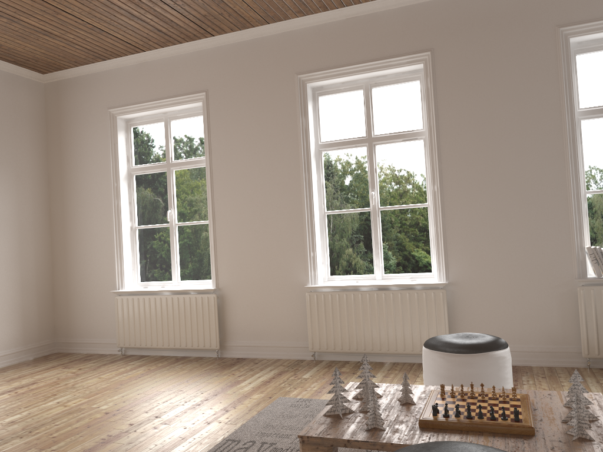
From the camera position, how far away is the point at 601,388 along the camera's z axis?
3.40 metres

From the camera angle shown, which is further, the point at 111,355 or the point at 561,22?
the point at 111,355

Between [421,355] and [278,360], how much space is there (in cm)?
128

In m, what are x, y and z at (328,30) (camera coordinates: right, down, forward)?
(0.25, -1.75, 4.69)

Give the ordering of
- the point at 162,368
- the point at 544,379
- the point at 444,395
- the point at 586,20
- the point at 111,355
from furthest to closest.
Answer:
the point at 111,355
the point at 162,368
the point at 586,20
the point at 544,379
the point at 444,395

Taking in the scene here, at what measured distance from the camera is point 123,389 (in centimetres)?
406

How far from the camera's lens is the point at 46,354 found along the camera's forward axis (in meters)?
5.66

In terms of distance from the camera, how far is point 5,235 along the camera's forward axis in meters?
5.32

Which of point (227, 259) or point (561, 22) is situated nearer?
point (561, 22)

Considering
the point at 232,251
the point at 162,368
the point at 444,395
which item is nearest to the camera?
the point at 444,395

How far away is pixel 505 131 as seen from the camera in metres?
4.15

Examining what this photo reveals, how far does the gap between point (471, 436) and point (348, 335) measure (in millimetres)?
2575

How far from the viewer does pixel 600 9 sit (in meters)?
3.92

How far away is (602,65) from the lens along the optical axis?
13.4 ft

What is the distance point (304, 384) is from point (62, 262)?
3365 millimetres

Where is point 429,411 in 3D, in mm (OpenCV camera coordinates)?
(535, 773, 2181)

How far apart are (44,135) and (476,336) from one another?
506 cm

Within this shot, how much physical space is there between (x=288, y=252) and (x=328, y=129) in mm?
1218

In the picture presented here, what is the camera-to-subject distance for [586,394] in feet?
7.79

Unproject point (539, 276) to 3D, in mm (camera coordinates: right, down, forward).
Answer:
(1852, 396, 4060)

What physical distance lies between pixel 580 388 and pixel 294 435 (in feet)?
4.93

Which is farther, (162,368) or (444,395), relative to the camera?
(162,368)

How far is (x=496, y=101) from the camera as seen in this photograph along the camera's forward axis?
4.18m
